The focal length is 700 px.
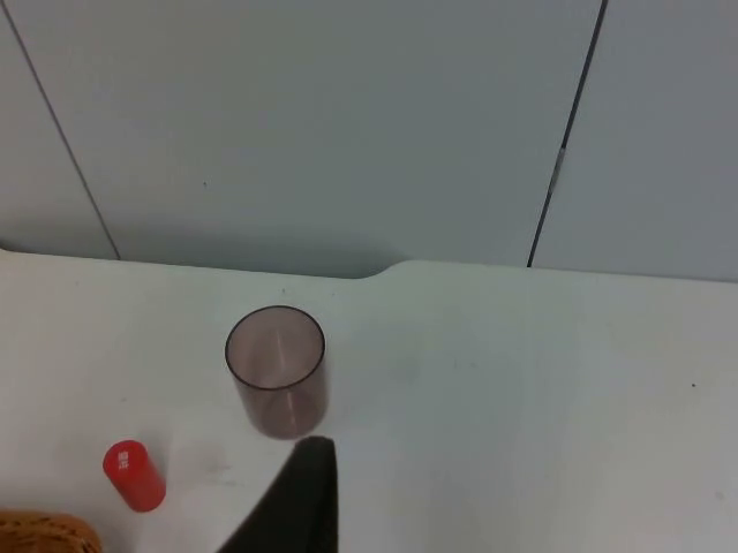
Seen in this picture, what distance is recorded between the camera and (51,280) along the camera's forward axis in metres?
0.663

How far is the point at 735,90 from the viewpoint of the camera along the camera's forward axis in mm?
474

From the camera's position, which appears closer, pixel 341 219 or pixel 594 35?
pixel 594 35

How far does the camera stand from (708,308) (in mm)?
633

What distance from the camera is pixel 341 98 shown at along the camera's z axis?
0.518 metres

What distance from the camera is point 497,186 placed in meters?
0.574

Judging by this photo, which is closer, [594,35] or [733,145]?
[594,35]

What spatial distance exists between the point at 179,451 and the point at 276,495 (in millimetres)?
486

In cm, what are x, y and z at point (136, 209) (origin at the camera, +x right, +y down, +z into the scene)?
(-21.2, -8.1, 65.0)

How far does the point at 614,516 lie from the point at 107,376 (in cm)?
41.6

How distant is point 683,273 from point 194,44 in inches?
18.10

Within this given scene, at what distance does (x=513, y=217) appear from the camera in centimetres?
60.3

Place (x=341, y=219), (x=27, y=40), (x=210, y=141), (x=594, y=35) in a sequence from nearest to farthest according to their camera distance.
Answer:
(x=594, y=35) < (x=27, y=40) < (x=210, y=141) < (x=341, y=219)

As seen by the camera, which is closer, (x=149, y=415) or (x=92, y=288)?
(x=149, y=415)

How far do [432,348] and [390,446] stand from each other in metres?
0.101

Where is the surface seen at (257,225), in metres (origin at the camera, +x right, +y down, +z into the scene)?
(-0.102, -0.066, 0.650)

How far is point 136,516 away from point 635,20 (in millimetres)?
479

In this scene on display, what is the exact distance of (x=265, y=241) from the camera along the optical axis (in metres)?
0.668

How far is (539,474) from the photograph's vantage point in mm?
535

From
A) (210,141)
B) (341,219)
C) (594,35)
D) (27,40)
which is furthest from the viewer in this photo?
(341,219)

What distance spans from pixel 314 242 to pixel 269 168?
99 millimetres

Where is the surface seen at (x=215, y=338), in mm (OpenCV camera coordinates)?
(-134, 37, 619)

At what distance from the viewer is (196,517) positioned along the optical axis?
517 mm
